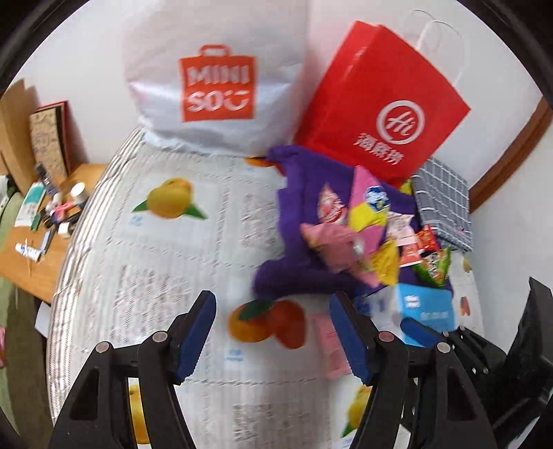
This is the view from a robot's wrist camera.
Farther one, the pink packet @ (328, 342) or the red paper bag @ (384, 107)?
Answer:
the red paper bag
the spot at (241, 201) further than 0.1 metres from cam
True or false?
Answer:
true
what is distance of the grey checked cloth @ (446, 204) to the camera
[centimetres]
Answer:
41.3 centimetres
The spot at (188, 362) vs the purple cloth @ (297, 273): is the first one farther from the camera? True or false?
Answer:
false
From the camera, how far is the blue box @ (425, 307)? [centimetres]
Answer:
20.4 centimetres
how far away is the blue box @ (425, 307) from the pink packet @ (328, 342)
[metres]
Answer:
0.131 metres
